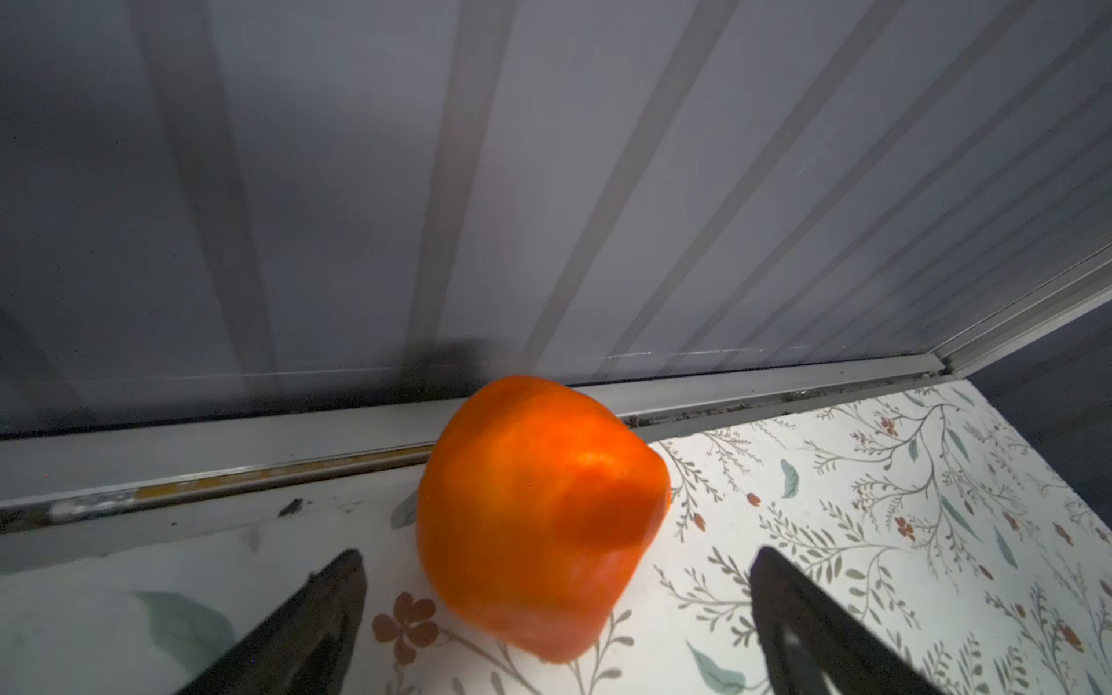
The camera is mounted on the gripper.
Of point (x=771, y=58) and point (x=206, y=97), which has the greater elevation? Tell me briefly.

Of point (x=771, y=58) and point (x=206, y=97), point (x=771, y=58) is higher.

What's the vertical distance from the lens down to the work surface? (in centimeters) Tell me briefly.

The camera is 15.7 cm above the work surface.

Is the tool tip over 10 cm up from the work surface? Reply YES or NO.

NO.

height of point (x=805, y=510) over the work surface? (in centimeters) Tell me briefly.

Point (x=805, y=510) is 0.0 cm above the work surface.

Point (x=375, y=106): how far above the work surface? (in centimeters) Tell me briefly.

Relative to the work surface, the height of point (x=375, y=106) is 10.6 cm.

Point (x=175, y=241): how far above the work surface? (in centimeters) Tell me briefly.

Point (x=175, y=241) is 6.2 cm above the work surface.

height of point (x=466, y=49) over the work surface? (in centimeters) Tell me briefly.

Point (x=466, y=49) is 12.3 cm above the work surface.

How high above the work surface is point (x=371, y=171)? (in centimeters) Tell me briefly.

Measured up from the work surface, point (x=371, y=171) is at 9.0 cm.

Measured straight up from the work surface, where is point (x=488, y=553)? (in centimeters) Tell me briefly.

Measured up from the work surface, point (x=488, y=553) is at 5.1 cm.

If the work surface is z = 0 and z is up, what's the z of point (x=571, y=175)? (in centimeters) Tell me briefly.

Relative to the work surface, the height of point (x=571, y=175) is 10.0 cm.

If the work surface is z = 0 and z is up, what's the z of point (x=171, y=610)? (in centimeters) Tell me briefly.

Measured up from the work surface, point (x=171, y=610) is at 0.0 cm.

